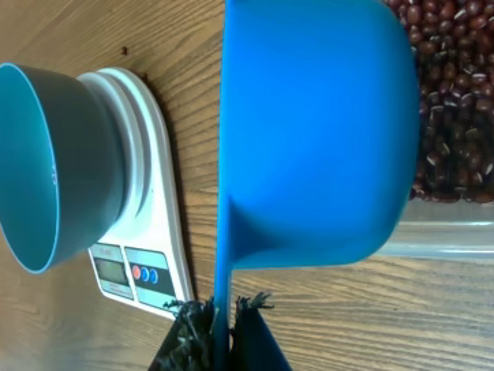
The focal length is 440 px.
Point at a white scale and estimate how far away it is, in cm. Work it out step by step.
Location: (137, 255)
Edges: (110, 69), (146, 310)
Size in pixels = sqrt((146 - 110)**2 + (310 - 69)**2) = 244 px
Actual size ~ 21.7 cm
Depth = focal length * actual size / size in pixels = 440 * 21.7 / 244 = 39.1 cm
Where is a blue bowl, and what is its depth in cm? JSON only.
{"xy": [52, 145], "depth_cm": 28.7}
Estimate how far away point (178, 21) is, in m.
0.344
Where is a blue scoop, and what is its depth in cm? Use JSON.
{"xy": [298, 164], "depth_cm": 9.4}
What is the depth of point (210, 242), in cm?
34.6
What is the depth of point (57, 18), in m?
0.501
